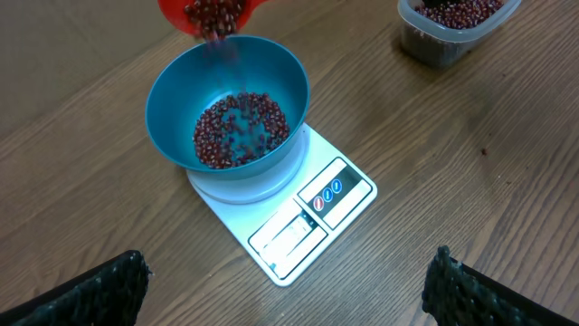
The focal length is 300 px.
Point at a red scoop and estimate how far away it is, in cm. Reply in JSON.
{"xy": [187, 27], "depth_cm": 21.9}
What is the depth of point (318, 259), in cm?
31.4
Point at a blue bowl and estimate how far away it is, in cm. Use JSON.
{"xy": [248, 63], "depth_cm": 35.3}
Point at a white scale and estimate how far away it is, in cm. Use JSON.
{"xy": [286, 209], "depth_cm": 32.1}
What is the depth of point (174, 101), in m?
0.332
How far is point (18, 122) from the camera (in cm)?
44.1
